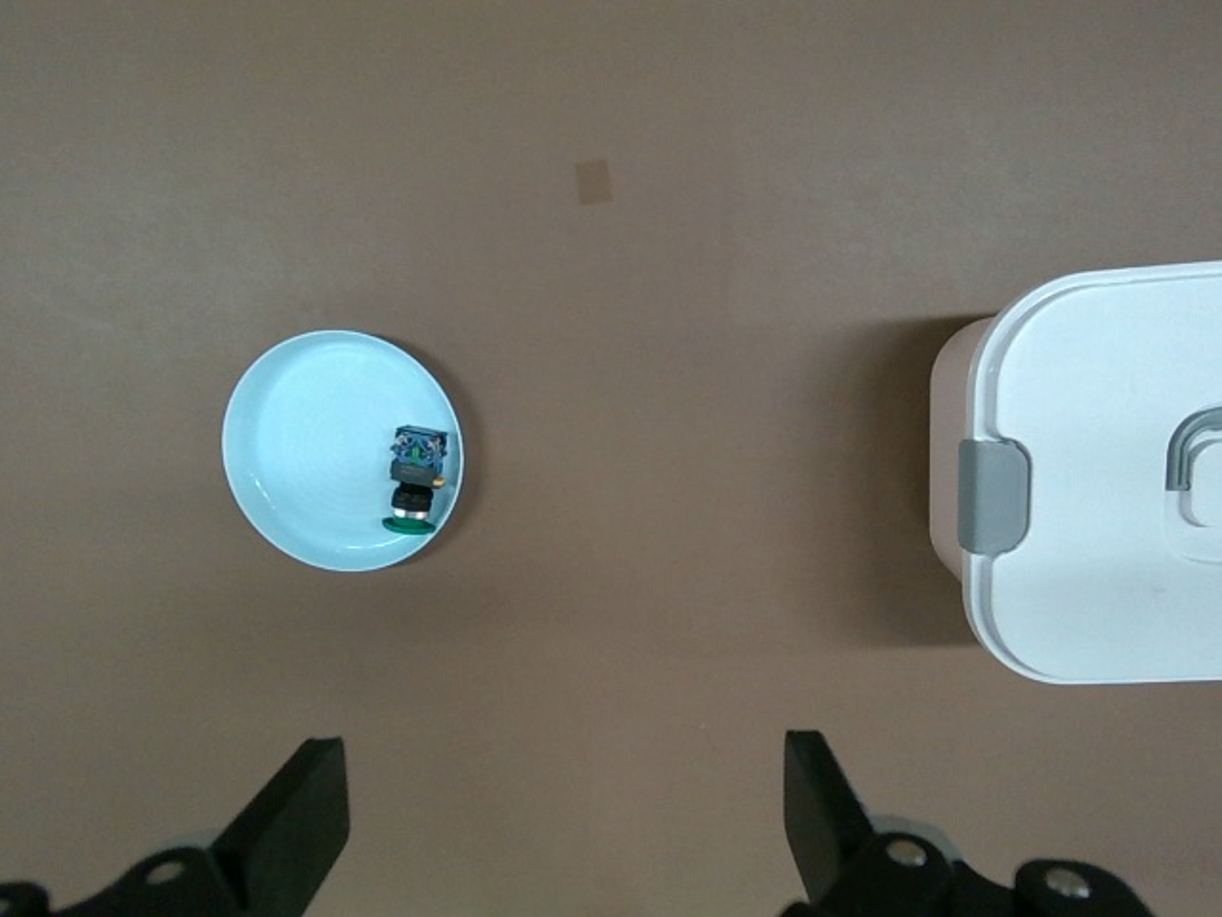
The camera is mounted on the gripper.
object width the plate (inches) ... 7.2
the plate depth (inches) ... 22.3
